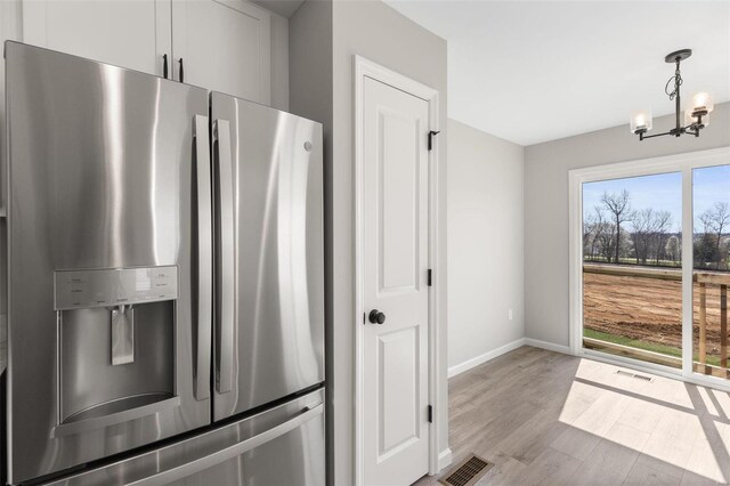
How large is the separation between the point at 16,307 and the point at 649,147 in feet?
15.7

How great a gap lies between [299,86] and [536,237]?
12.3ft

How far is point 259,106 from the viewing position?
1292 mm

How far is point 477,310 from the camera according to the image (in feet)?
12.5

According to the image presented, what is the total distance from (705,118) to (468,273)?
85.1 inches

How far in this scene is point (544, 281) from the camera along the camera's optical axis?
436cm

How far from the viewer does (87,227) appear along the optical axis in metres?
0.96

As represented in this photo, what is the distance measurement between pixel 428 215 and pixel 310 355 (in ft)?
3.37

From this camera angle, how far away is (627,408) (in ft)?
9.34

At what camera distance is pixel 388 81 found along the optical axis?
179 centimetres

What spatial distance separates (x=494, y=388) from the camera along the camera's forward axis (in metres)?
3.23

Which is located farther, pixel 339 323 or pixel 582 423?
pixel 582 423

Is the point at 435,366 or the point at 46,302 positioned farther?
the point at 435,366

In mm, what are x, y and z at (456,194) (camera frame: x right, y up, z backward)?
(947, 500, -3578)

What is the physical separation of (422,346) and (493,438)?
3.50ft

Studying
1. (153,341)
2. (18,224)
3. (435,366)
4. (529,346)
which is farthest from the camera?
(529,346)

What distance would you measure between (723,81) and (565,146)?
1.52m

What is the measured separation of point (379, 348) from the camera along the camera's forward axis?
69.7 inches

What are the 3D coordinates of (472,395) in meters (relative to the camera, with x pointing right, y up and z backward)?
(0.96, -1.36, -3.10)

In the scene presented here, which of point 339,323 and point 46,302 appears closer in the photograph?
point 46,302

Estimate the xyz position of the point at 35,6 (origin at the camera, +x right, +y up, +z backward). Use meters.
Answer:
(-1.13, 0.82, -1.20)

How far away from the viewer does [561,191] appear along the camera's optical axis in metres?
4.21

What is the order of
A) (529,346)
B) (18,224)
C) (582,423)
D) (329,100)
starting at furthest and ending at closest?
(529,346), (582,423), (329,100), (18,224)
